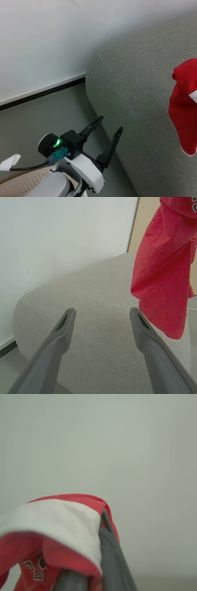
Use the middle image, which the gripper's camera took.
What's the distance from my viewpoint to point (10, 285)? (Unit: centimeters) 52.6 cm
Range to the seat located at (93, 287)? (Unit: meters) 0.485 m
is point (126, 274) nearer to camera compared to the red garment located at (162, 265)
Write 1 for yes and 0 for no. 0
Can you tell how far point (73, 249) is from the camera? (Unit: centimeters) 77.8 cm
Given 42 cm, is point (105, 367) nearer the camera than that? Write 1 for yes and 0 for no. 1
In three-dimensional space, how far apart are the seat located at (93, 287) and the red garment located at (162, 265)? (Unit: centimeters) 30.6 cm
